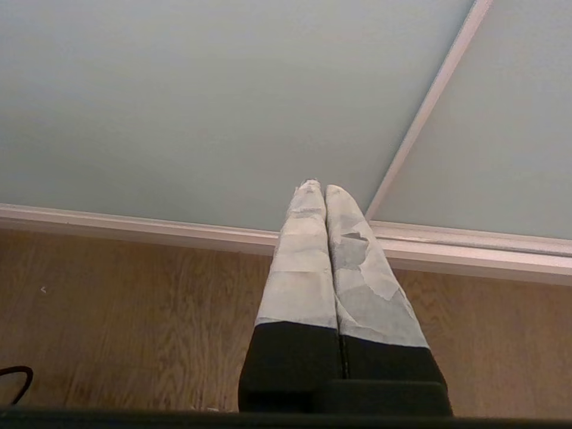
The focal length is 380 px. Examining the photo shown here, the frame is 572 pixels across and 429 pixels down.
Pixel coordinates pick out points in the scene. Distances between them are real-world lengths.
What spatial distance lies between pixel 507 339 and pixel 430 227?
0.865ft

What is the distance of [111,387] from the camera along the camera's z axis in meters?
0.61

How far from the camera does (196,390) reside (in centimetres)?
61.0

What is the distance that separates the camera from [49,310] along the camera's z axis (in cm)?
65.1

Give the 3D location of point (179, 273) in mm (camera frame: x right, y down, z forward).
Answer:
(-191, 106, 688)

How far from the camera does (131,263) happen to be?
2.268 ft

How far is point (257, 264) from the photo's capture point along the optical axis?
700 mm

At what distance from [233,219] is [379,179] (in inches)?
10.49

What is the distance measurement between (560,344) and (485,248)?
229 millimetres

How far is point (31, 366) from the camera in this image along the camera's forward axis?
24.09 inches

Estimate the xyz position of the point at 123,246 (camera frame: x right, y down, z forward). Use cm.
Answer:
(-29.9, 6.0, 70.4)

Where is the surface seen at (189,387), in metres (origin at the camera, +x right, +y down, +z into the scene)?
(-0.155, 0.276, 0.611)

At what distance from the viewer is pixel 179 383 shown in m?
0.61

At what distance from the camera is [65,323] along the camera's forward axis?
0.64 meters

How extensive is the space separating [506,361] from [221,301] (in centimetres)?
53.6

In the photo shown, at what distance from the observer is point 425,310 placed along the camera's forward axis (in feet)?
2.47

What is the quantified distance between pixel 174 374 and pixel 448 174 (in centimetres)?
53.0
